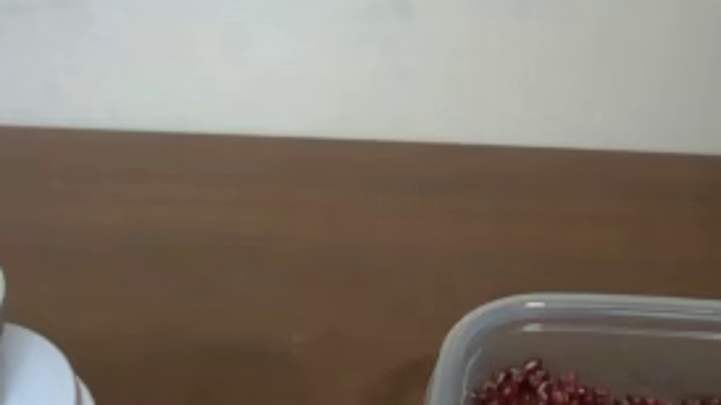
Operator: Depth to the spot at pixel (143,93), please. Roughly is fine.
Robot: Maybe 0.66 meters.
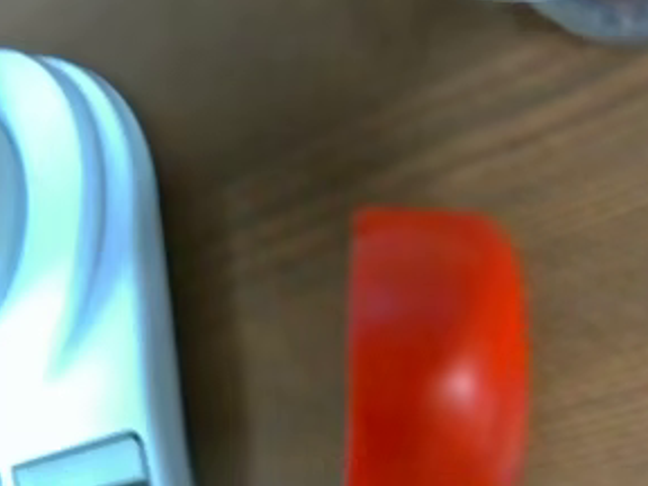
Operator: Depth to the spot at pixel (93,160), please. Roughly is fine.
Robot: Maybe 0.25 meters.
